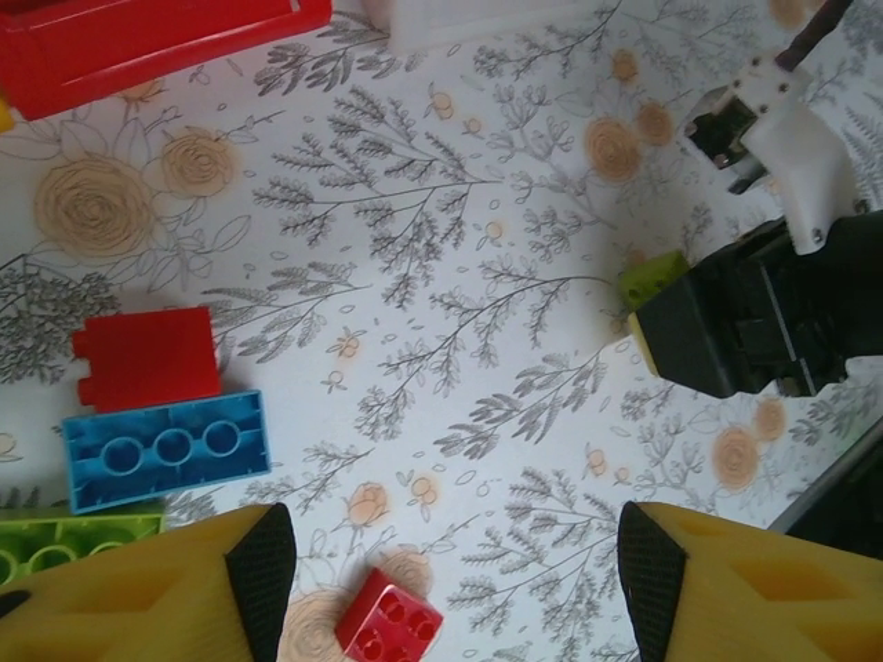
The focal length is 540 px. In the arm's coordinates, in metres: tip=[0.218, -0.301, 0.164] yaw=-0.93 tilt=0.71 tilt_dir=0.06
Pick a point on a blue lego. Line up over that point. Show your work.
Blue lego: at (167, 447)
Going straight down, the gripper lands at: (305, 455)
Offset right in the picture ≈ -0.052 m
Offset up in the picture ≈ 0.007 m
Picture right, in the arm's axes = (cos(yaw), sin(yaw)) = (cos(-0.93), sin(-0.93)) = (0.598, -0.802)
Picture up, in the arm's axes = (-sin(yaw), cos(yaw)) = (0.802, 0.598)
Move = offset right · picture right + offset up · picture up = -0.052 · (0.598, -0.802) + 0.007 · (0.802, 0.598) = (-0.025, 0.046) m
Goal = tip + move = (0.218, -0.301) + (-0.025, 0.046) = (0.193, -0.255) m
Distance to move = √((-0.025)² + 0.046²) = 0.052 m
Lined up before the move (within 0.02 m)? 0.052 ≥ 0.02, so no
